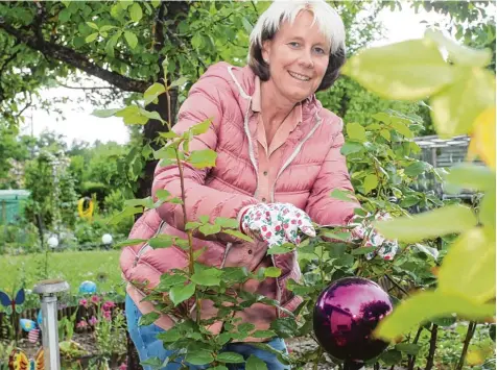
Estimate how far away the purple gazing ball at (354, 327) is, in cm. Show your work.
Opposite edges: (352, 276), (352, 369)
Physical size ≈ 13.0 cm
Size in pixels = 369 - 276 = 93 px
Focal length ≈ 740 px
Distance = focal length · physical size / size in pixels = 740 · 13.0 / 93 = 103.4 cm
